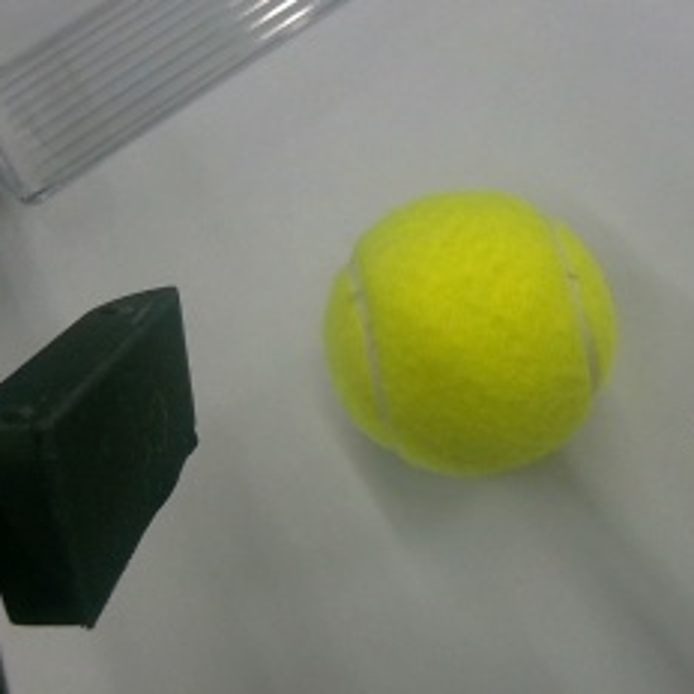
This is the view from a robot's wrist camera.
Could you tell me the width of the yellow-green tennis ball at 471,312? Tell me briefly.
Edge to edge, the yellow-green tennis ball at 471,312 spans 5.8 centimetres.

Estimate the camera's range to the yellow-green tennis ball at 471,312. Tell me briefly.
The range from the camera to the yellow-green tennis ball at 471,312 is 12.4 centimetres.

